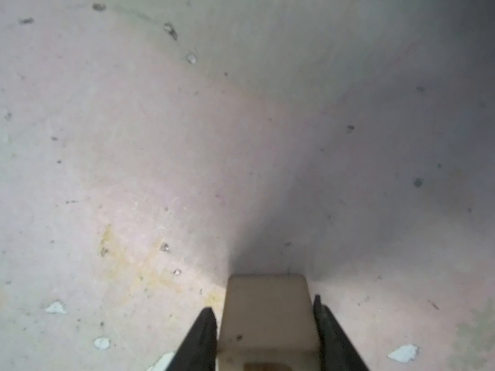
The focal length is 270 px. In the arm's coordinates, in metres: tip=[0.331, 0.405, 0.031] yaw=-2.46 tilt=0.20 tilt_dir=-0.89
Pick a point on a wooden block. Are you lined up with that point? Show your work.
Wooden block: pixel (269, 339)
Where the gripper would land: (258, 315)
Offset right in the image ≈ 0.003 m
Offset up in the image ≈ 0.008 m (as if seen from straight overhead; perspective puts the point's pixel below the landing spot)
Image right, in the arm's axes = (cos(yaw), sin(yaw)) = (cos(-2.46), sin(-2.46)) = (-0.777, -0.630)
Image up, in the arm's axes = (-sin(yaw), cos(yaw)) = (0.630, -0.777)
Move = offset right * image right + offset up * image up = 0.003 * (-0.777, -0.630) + 0.008 * (0.630, -0.777) = (0.003, -0.008) m
Goal = tip + move = (0.331, 0.405) + (0.003, -0.008) = (0.334, 0.397) m
Length of the move = sqrt(0.003^2 + (-0.008)^2) = 0.009 m
Lined up (within 0.02 m)? 0.009 < 0.02, so yes
